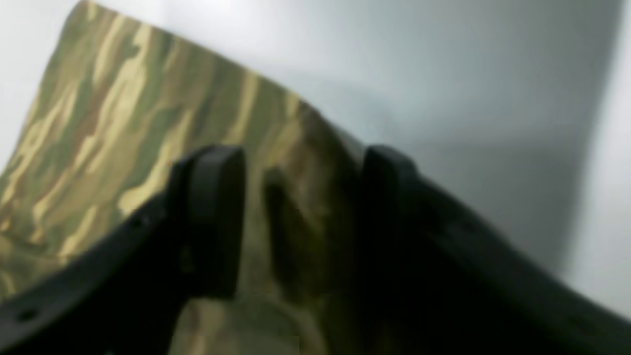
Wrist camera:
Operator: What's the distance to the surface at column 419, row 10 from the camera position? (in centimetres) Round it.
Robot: 13 centimetres
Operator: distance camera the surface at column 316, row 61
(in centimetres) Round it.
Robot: 14 centimetres
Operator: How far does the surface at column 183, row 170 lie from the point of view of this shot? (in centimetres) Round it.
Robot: 9 centimetres
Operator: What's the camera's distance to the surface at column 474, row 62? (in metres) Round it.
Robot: 0.11 metres
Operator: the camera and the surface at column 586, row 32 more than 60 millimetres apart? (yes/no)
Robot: Yes
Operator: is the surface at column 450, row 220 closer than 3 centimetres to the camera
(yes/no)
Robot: No
